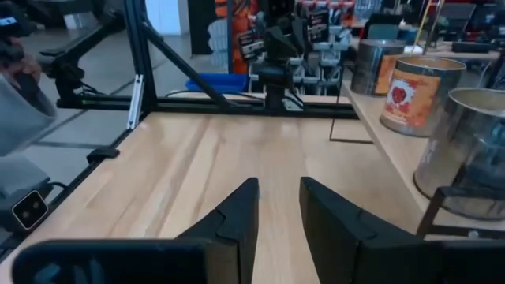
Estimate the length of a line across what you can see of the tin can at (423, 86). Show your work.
Physical span: about 10.5 cm
Edge pixels: (407, 134), (433, 57)
Span in pixels = sqrt((433 - 407)^2 + (134 - 57)^2) = 81 px
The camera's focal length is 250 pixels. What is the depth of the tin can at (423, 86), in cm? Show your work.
Distance = focal length * physical span / span in pixels = 250 * 10.5 / 81 = 32.4 cm
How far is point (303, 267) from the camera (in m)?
0.326
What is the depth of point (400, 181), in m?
0.254
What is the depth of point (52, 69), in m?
0.684
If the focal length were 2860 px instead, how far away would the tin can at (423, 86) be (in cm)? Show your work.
Distance = focal length * physical span / span in pixels = 2860 * 10.5 / 81 = 370.7 cm
